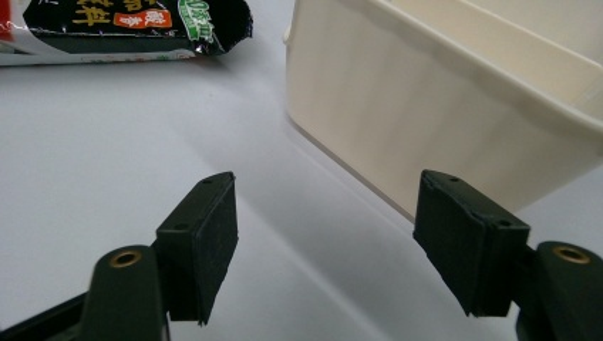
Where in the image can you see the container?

(428, 107)

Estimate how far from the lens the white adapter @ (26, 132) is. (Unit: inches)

white adapter not visible

